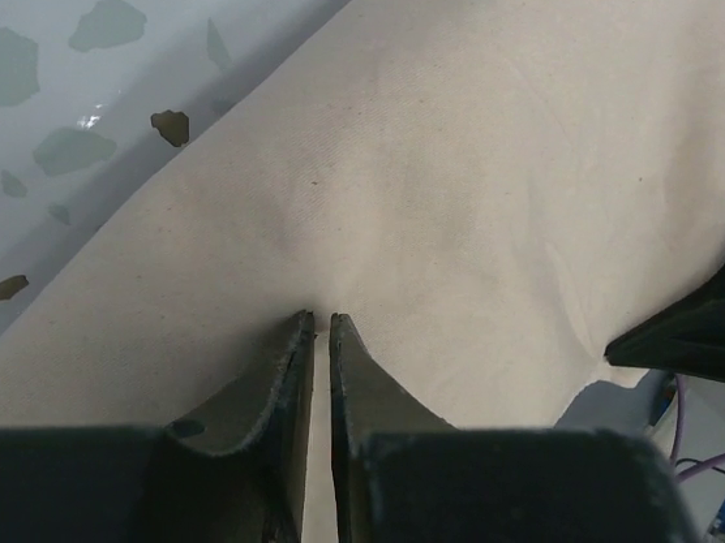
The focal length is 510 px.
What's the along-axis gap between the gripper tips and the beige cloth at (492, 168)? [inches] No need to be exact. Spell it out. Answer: two inches
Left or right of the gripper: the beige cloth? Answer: right
